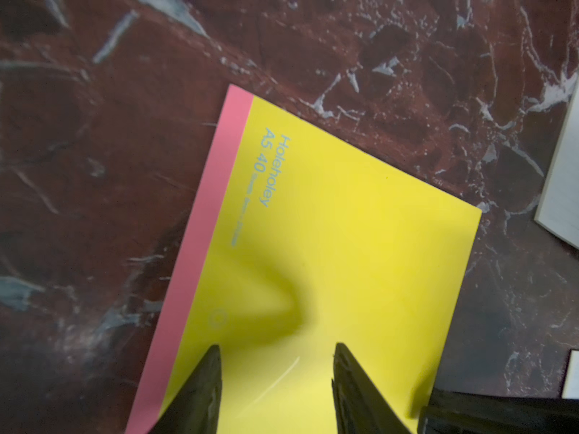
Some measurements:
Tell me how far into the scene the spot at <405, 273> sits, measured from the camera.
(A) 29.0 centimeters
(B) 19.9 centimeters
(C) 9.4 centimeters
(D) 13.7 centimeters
D

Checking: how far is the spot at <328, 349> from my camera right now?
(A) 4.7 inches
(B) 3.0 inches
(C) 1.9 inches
A

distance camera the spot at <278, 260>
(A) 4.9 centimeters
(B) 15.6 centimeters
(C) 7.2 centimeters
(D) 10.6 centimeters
D

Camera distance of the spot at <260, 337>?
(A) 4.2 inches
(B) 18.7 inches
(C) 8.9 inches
A

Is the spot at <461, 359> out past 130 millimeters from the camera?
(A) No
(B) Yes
B

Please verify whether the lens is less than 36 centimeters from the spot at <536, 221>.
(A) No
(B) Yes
B

